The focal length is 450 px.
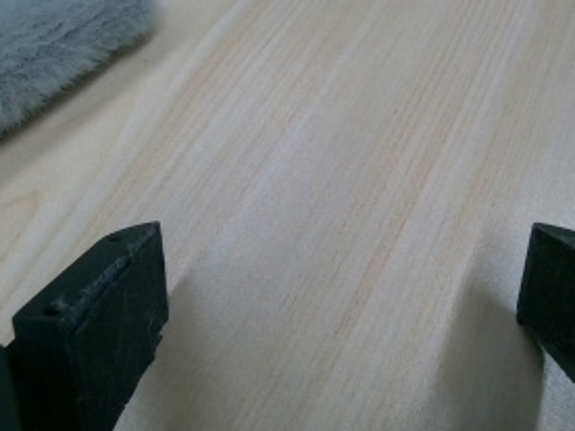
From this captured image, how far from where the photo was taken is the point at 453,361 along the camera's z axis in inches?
3.92

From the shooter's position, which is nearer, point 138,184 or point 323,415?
point 323,415

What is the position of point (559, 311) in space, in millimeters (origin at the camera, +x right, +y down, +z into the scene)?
(49, 17, 80)

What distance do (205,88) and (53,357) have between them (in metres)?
0.10

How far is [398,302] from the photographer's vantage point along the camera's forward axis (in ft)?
0.35

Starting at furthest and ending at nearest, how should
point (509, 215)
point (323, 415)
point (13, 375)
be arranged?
1. point (509, 215)
2. point (323, 415)
3. point (13, 375)

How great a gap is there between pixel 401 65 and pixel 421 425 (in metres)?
0.10

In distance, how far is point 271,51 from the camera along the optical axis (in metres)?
0.15

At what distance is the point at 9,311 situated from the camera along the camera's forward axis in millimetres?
108

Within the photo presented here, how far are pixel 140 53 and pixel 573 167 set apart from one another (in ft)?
0.44

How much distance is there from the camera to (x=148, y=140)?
13.0cm

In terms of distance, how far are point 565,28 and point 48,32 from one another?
0.522 ft

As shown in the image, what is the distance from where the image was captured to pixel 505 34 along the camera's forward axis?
0.483ft

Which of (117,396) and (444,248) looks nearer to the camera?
(117,396)

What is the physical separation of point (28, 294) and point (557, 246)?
115 millimetres

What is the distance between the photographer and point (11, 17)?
0.396ft

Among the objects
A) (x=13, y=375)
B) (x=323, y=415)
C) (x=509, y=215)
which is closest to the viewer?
(x=13, y=375)

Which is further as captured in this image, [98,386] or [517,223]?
[517,223]

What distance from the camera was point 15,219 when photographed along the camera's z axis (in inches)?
4.69

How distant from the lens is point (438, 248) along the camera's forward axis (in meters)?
0.11

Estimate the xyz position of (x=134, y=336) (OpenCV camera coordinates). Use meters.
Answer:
(-0.027, 0.021, 0.079)

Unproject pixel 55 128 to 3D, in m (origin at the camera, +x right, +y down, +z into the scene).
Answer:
(-0.067, -0.025, 0.133)

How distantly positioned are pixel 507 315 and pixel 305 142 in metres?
0.07
